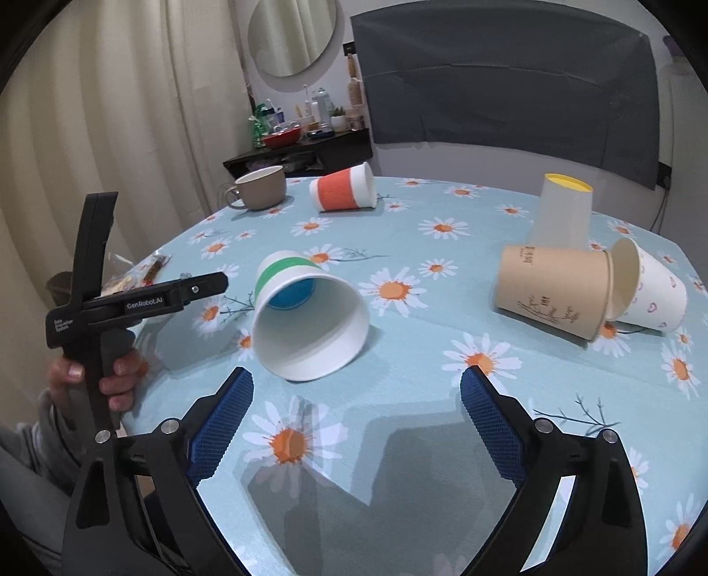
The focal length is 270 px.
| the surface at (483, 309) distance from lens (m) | 0.204 |
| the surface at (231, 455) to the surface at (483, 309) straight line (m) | 0.214 |
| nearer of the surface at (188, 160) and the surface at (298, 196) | surface at (298, 196) |
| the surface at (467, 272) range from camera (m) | 0.245 |
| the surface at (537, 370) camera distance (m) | 0.150 |
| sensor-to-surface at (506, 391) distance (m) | 0.145 |
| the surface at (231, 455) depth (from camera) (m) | 0.138 |
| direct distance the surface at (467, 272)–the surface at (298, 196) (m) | 0.400 |
